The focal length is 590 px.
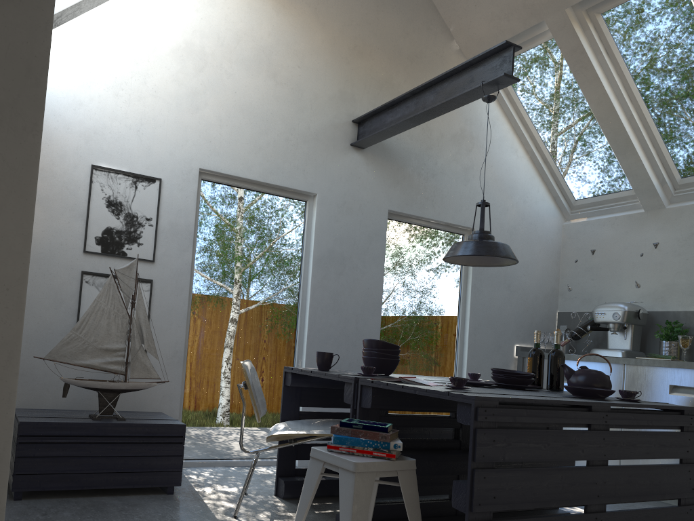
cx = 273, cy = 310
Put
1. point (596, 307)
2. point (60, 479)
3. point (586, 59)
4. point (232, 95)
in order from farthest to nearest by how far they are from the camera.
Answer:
point (596, 307) → point (586, 59) → point (232, 95) → point (60, 479)

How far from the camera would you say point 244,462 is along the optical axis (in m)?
4.41

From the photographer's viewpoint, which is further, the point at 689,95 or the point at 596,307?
the point at 596,307

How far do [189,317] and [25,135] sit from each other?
7.54ft

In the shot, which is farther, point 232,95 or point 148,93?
point 232,95

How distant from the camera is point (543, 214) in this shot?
19.1 feet

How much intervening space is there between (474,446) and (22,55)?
2148 millimetres

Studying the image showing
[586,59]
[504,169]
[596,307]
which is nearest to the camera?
[586,59]

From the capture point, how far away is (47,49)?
6.84 ft

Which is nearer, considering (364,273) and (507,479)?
(507,479)

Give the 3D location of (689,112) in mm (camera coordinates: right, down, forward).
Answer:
(3217, -1529, 4563)

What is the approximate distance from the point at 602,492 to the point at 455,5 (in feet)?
14.0

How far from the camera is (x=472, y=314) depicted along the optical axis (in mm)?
5385

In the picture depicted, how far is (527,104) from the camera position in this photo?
216 inches

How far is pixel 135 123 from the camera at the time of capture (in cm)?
403

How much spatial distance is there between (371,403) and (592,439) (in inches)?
37.7

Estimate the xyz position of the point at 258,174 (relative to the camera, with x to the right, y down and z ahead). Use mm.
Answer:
(-103, -1021, 4438)

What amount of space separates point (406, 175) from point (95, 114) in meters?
2.59

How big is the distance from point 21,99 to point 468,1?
4.32 metres

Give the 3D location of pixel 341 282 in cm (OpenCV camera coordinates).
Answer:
(54, -23, 475)

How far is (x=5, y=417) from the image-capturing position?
2.01 m

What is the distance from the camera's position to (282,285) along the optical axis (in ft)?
15.2

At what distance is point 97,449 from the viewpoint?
129 inches
